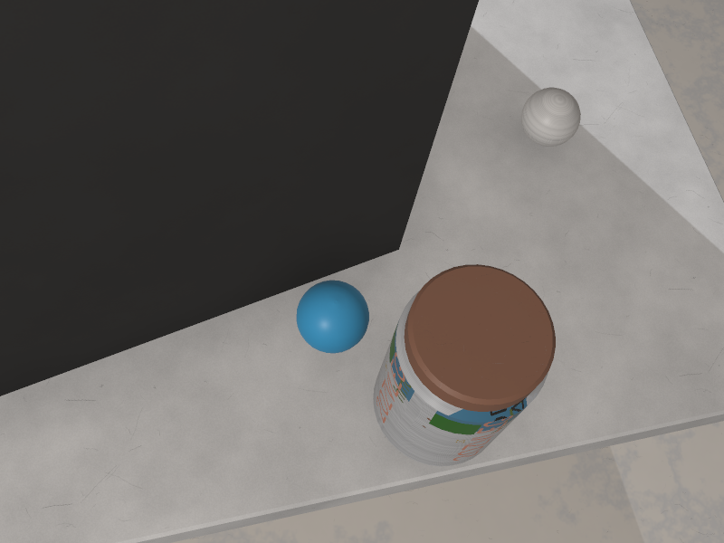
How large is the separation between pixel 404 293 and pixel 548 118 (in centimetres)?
15.3

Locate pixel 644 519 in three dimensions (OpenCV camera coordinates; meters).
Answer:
(0.454, 0.398, 1.348)

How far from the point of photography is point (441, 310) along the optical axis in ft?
1.290

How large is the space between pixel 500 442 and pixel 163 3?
326 mm

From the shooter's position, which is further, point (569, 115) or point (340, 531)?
point (340, 531)

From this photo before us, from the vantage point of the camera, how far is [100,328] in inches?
17.67

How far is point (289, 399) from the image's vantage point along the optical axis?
0.490 m

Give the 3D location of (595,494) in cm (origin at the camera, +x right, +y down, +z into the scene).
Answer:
(37.8, 36.1, 135.7)

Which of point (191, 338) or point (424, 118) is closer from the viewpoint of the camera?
point (424, 118)

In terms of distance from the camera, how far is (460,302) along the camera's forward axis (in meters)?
0.396

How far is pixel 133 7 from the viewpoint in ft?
0.859

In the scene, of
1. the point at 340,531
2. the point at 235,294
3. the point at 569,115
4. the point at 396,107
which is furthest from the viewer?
the point at 340,531

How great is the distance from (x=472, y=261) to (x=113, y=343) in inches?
8.95

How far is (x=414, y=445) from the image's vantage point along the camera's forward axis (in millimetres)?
454

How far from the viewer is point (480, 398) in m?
0.376

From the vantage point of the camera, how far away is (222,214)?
0.399 m

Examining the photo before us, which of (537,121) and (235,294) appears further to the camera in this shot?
(537,121)

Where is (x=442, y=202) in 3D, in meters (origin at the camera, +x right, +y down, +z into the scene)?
(0.054, -0.046, 0.559)

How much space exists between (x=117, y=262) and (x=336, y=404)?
6.34 inches

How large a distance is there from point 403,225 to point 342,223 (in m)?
0.053

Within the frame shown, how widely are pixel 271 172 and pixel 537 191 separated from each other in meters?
0.246

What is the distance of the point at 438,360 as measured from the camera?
15.05 inches

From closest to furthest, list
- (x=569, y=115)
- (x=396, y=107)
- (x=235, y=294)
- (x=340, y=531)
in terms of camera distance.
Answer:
(x=396, y=107), (x=235, y=294), (x=569, y=115), (x=340, y=531)
